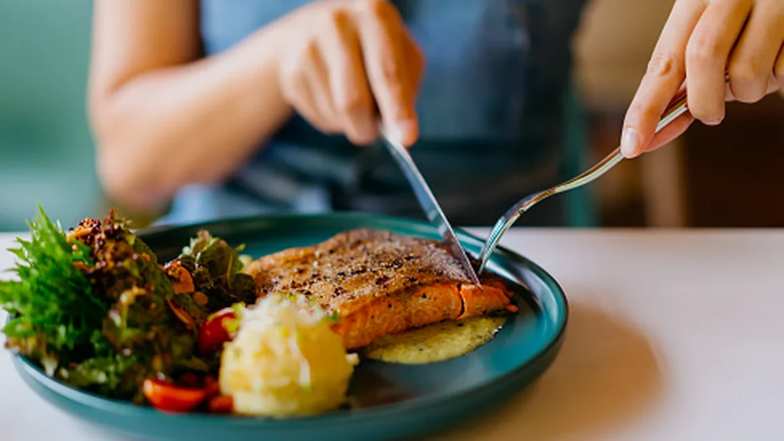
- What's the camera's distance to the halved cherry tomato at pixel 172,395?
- 51.0 cm
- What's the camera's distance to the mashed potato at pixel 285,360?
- 50.8 cm
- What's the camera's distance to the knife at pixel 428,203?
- 72.9 cm
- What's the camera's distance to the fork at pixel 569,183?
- 61.9 cm
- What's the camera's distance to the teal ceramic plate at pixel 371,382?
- 54.8 cm
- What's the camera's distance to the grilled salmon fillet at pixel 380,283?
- 61.6 cm
